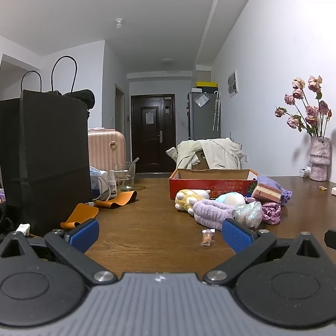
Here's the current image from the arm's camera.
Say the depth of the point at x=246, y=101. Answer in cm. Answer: ~205.1 centimetres.
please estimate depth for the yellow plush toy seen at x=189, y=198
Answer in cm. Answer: ~49.4 centimetres.
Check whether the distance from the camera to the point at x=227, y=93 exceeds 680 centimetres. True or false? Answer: False.
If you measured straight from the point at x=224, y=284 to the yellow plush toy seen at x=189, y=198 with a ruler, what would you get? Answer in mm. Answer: ~443 millimetres.
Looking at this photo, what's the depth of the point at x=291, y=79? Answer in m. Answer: ~1.099 metres.
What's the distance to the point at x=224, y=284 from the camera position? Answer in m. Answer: ~0.055 metres.
